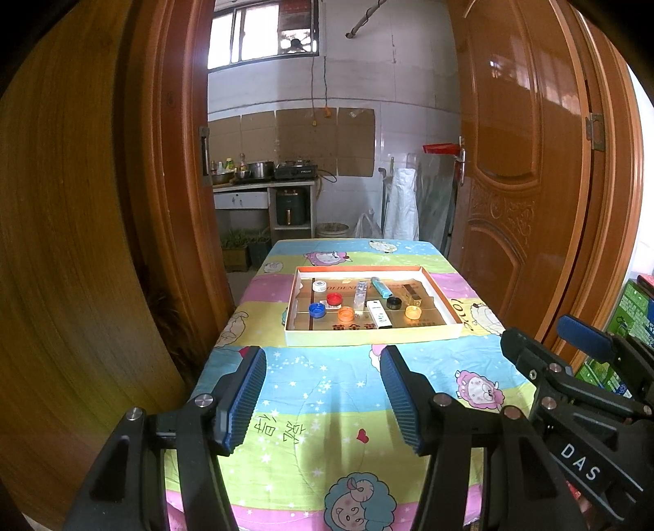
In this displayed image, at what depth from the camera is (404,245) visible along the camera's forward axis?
794mm

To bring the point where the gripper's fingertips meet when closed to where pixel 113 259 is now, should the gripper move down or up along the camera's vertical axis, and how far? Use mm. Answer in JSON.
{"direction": "up", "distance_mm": 61}

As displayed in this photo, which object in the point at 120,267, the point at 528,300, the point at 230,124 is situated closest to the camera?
the point at 120,267

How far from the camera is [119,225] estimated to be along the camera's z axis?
187 millimetres

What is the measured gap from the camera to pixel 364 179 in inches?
82.77

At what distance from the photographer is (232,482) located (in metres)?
0.192

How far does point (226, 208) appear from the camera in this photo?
5.868 ft

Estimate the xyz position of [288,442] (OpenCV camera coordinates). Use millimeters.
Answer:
(-40, 179, 243)

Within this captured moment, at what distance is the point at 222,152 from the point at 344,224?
1.391 metres

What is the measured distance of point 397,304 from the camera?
1.517ft

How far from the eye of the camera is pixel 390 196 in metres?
1.588

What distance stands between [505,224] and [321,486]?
93.3cm

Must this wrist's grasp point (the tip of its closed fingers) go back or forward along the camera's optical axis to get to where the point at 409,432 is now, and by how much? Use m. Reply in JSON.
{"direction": "back", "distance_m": 0.057}

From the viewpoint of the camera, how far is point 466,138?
924mm

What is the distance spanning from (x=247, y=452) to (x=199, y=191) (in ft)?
1.173

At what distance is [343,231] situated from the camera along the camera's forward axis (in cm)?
205.9

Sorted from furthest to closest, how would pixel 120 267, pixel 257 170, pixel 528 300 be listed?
pixel 257 170, pixel 528 300, pixel 120 267

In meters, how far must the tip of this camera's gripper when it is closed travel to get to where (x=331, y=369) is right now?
0.234

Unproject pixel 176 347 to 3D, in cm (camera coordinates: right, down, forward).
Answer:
(-20.7, 8.7, 30.0)

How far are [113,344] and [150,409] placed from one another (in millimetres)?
101

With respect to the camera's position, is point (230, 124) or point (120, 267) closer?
point (120, 267)

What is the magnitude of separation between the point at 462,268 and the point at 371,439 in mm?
1110

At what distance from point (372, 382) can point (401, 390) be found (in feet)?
0.838

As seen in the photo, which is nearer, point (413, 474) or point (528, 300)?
point (413, 474)

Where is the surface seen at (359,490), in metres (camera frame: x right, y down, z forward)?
(0.036, 0.208, 0.191)

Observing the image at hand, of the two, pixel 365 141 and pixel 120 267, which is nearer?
pixel 120 267

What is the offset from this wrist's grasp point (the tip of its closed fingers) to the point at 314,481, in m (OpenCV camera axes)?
(-0.010, 0.168, 0.071)
